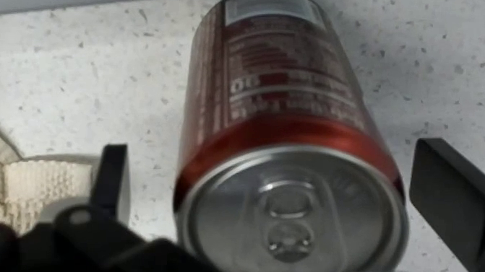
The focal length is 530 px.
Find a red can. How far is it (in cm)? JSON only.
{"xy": [290, 201], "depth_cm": 12.7}
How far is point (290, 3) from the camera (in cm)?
18.1
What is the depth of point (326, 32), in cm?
17.3
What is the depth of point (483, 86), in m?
0.214
